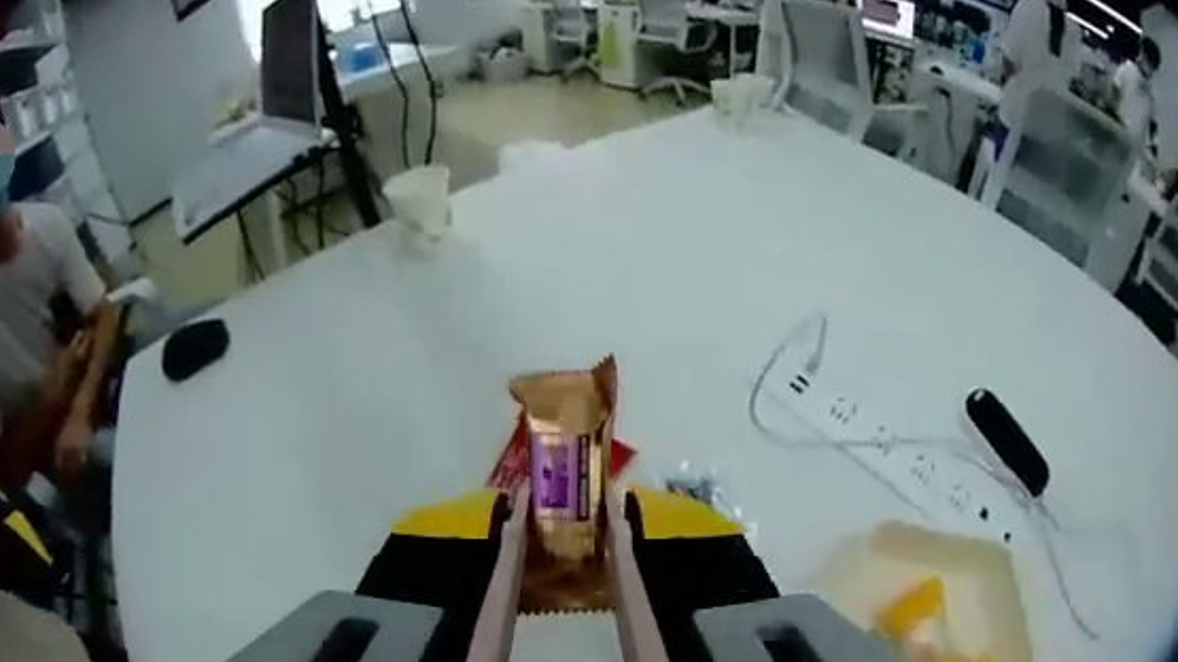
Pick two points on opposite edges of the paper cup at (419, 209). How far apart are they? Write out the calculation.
Real size ~ 5.8 cm
Edge pixels: (399, 220), (447, 196)
Size in pixels = sqrt((447 - 399)**2 + (220 - 196)**2) = 54 px
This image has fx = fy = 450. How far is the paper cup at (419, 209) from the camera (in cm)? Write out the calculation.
Depth = focal length * real size / size in pixels = 450 * 5.8 / 54 = 48.3 cm
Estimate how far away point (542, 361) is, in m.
0.359
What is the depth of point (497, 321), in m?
0.401
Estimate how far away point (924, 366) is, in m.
0.304
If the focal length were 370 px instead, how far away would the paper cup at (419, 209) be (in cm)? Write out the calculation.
Depth = focal length * real size / size in pixels = 370 * 5.8 / 54 = 39.7 cm
